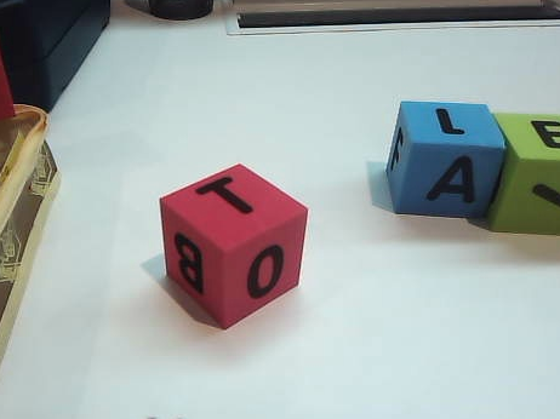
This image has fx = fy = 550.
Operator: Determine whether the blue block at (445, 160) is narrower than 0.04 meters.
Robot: no
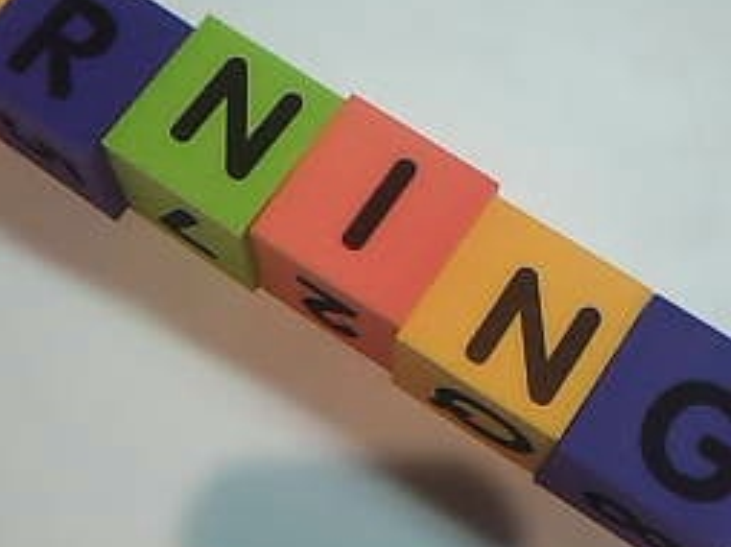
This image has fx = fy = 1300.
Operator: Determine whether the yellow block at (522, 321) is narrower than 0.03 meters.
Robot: no
